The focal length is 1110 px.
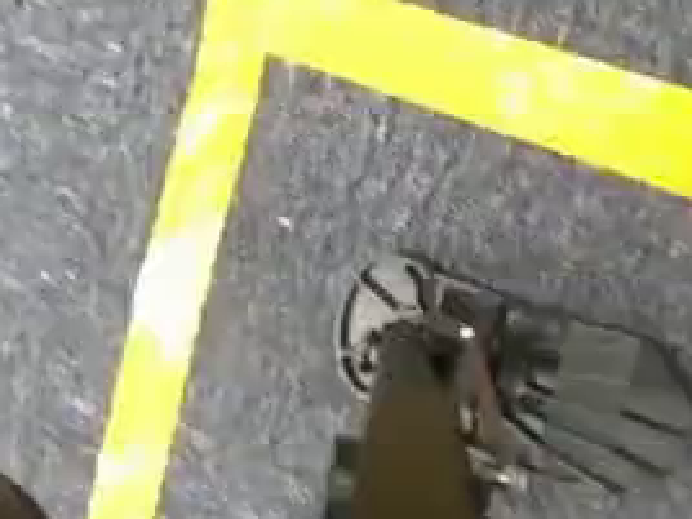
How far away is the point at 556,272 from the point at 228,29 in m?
0.296

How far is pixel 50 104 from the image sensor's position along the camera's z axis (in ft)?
2.907

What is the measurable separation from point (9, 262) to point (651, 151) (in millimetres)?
545

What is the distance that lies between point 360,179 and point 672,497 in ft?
0.924

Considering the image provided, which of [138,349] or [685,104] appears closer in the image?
[685,104]

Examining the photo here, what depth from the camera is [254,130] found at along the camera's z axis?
778 mm

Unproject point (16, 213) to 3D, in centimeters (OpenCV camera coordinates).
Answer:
(-26.0, -3.9, 91.9)

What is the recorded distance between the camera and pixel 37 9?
2.901 feet

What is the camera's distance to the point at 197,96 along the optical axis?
80.3 cm

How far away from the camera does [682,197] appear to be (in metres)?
0.616

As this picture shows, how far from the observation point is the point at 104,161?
86.2 centimetres

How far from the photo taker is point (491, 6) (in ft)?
2.197

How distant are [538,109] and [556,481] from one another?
229 mm

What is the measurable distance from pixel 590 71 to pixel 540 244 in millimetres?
109

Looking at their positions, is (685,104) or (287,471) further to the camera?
(287,471)

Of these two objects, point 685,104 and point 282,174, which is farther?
point 282,174

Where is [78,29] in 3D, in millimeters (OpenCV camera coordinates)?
(-201, -176, 862)

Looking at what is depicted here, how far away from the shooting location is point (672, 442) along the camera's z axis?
633 mm

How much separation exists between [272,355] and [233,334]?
3.5 centimetres

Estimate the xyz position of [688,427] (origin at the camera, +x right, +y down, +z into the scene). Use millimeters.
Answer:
(197, 97, 625)

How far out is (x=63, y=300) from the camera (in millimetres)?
900
